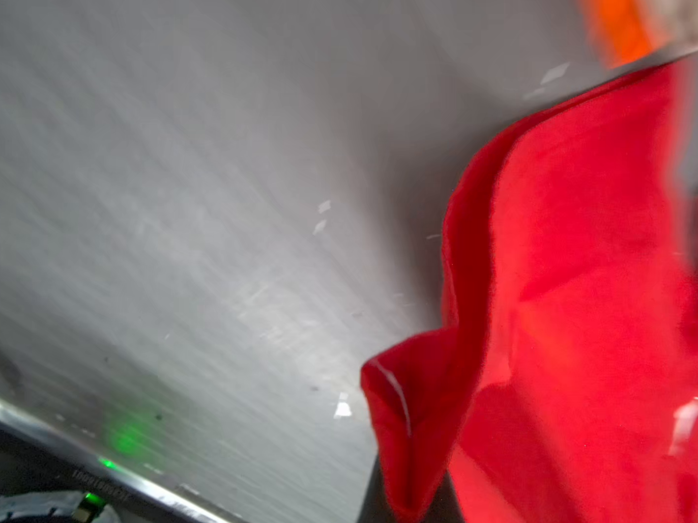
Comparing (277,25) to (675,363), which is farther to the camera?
(675,363)

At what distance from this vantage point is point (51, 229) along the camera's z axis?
0.589 ft

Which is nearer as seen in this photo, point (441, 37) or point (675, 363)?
point (441, 37)

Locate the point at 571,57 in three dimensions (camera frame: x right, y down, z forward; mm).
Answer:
(137, -117, 179)

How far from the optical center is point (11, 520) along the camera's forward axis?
0.635ft

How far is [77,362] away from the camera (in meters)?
0.20

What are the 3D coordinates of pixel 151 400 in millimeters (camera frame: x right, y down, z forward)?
(-109, 74, 212)

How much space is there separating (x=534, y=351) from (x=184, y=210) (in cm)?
24.7

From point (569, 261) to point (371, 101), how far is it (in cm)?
17.6

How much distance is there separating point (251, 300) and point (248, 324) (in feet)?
0.05

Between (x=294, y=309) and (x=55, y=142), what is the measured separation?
0.13 m

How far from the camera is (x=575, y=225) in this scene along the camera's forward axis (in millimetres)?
214

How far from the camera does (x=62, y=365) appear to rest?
20.0cm

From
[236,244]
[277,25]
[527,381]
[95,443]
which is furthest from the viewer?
[527,381]

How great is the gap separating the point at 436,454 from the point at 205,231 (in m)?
0.16

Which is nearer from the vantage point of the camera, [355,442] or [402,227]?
[402,227]

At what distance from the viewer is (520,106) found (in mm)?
185

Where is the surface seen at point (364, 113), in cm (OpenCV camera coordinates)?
(1.0, -7.5, 17.7)

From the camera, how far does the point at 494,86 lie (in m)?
0.18

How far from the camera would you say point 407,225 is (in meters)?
0.20

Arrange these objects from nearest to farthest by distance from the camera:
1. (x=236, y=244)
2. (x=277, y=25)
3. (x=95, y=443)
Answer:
(x=277, y=25) < (x=236, y=244) < (x=95, y=443)

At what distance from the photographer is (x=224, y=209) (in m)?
0.18

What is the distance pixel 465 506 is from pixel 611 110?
0.905 ft
